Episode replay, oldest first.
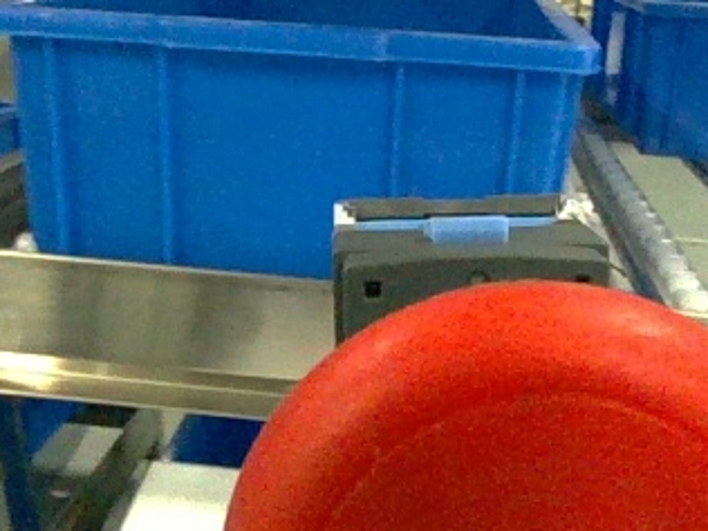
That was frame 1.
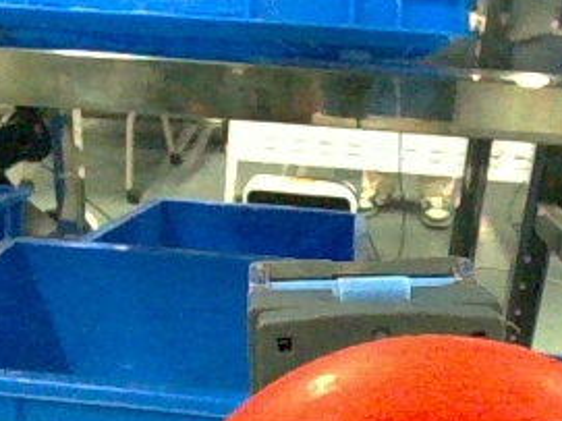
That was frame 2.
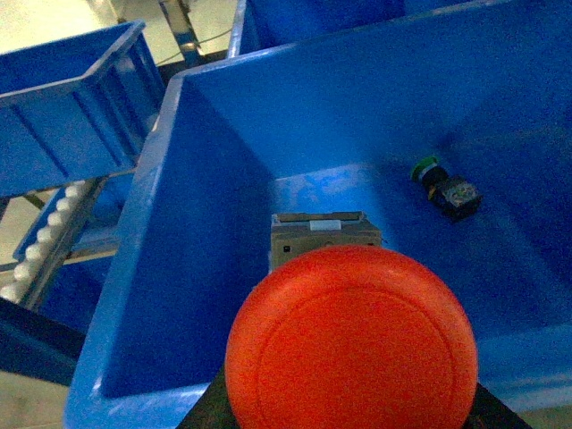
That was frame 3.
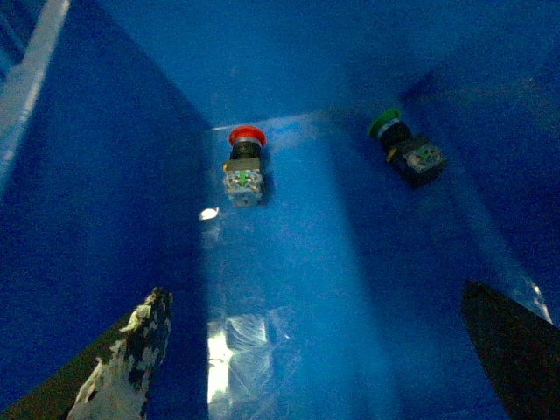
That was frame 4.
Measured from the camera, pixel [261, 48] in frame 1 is 48.1 cm away.
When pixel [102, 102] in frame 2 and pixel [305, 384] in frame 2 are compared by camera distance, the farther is pixel [102, 102] in frame 2.
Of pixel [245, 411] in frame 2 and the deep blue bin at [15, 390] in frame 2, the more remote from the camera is the deep blue bin at [15, 390] in frame 2.
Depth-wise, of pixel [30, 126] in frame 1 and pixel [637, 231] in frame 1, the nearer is pixel [30, 126] in frame 1.
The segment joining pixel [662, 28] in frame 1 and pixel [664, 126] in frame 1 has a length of 11.1 cm.
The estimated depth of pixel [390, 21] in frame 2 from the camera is 53.7 cm.
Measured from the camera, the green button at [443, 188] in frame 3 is 38.1 cm away.
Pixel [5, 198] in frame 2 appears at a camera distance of 126.5 cm.
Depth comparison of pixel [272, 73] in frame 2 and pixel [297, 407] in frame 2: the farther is pixel [272, 73] in frame 2.
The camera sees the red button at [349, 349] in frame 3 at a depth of 6.3 cm.
